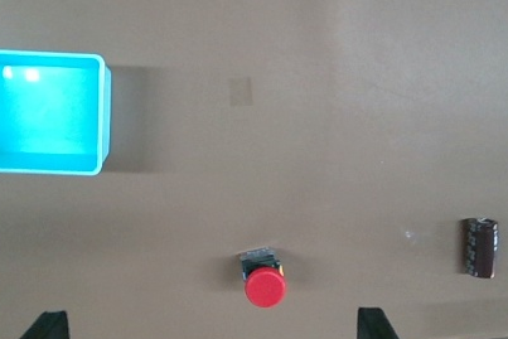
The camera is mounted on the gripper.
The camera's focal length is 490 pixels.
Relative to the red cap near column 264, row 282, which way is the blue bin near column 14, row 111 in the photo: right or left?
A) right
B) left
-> B
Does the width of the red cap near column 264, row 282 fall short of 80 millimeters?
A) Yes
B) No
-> A
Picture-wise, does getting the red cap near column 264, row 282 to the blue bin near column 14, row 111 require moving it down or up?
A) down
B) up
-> B
